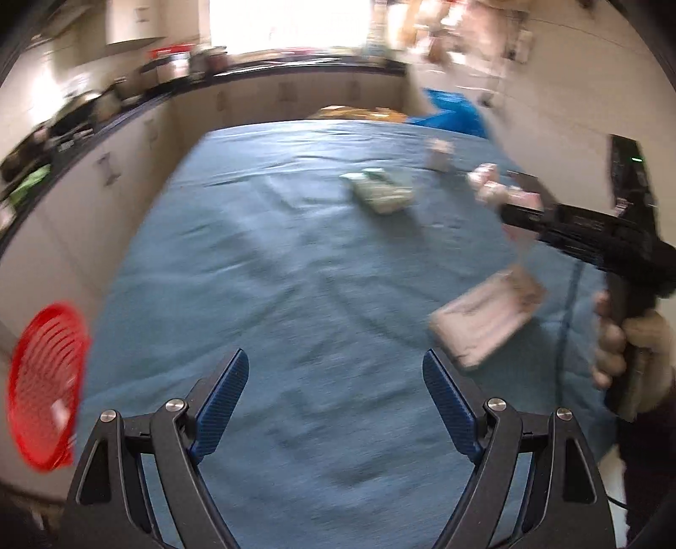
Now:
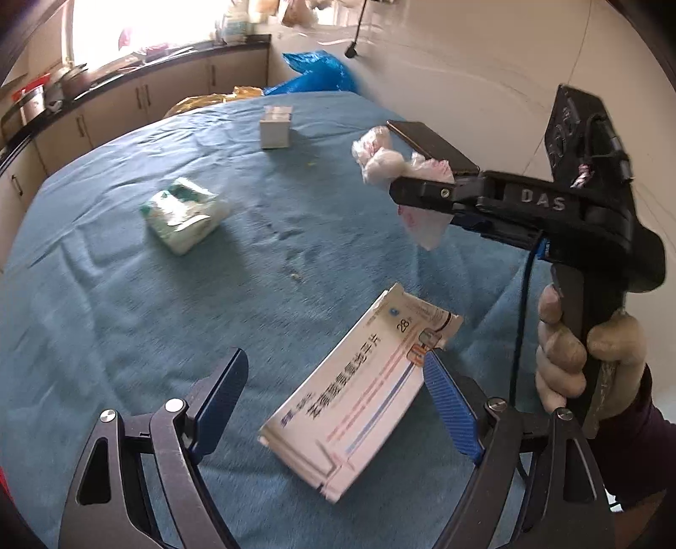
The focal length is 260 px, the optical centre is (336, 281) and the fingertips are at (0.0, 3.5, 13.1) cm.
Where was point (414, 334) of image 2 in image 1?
[522, 295]
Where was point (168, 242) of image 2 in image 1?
[372, 204]
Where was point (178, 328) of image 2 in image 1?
[379, 253]
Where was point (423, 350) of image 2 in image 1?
[523, 306]
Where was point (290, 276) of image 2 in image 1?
[453, 248]
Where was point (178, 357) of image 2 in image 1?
[380, 269]
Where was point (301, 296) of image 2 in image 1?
[459, 260]
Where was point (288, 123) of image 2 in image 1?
[451, 155]
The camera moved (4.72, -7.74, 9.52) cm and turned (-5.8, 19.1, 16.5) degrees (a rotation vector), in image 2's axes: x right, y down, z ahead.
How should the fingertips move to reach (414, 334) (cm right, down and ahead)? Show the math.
Same point in image 1: (522, 295)
Lens distortion: too large to triangulate
Depth by eye ≈ 14.2 cm
Right of the camera ≈ 4.5 cm
Down from the camera ≈ 3.0 cm
Offset = (right, down, depth) - fingertips = (4.5, 3.0, 14.2) - (0.0, 3.5, 13.1) = (4.5, -0.5, 1.1) cm
Between the fingers? maybe
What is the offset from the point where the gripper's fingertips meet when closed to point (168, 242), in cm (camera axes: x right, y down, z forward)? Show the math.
Same point in image 1: (372, 204)
Lens distortion: too large to triangulate
Depth by eye ≈ 16.0 cm
Right of the camera ≈ -12.2 cm
Down from the camera ≈ -2.8 cm
Offset = (right, down, depth) - fingertips = (-12.2, -2.8, 16.0) - (0.0, 3.5, 13.1) = (-12.2, -6.3, 2.9) cm
Between the fingers? no
